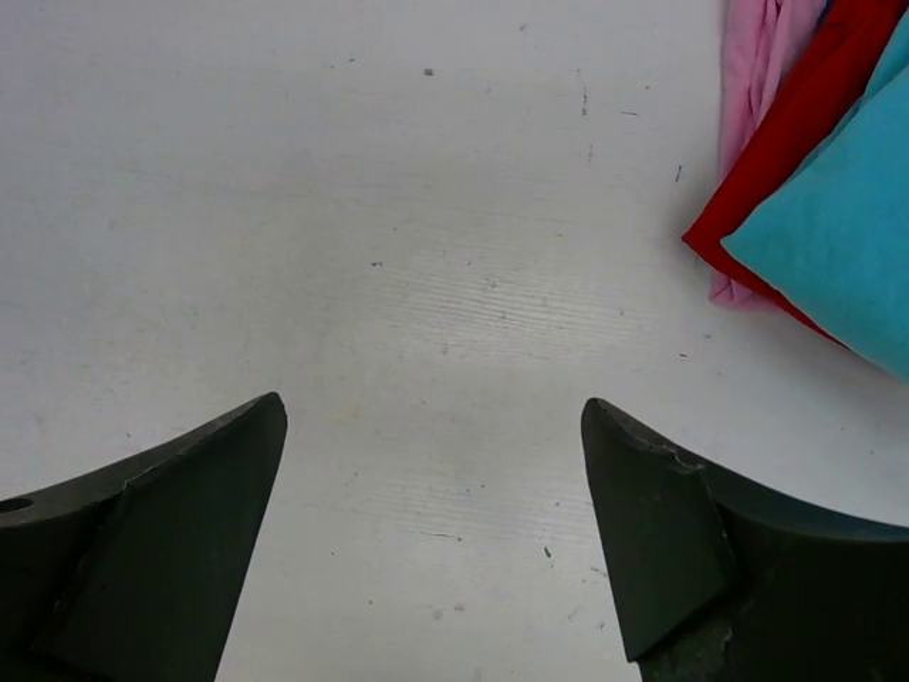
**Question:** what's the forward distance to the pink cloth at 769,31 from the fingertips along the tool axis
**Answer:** 12.1 in

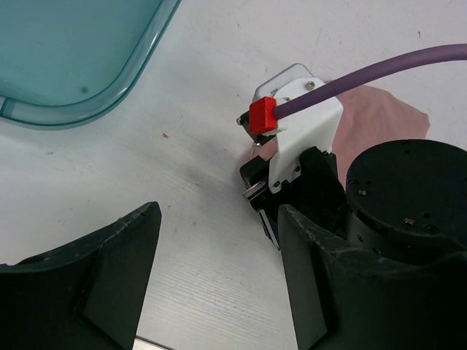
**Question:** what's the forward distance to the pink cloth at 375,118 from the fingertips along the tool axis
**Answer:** 9.2 in

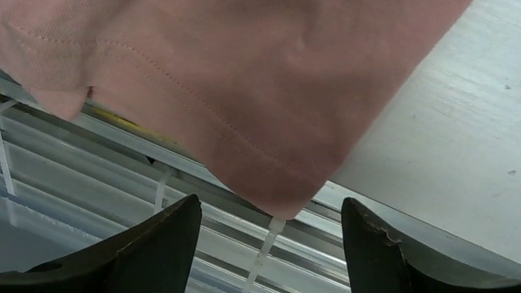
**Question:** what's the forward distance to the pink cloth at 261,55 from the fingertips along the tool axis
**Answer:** 1.5 in

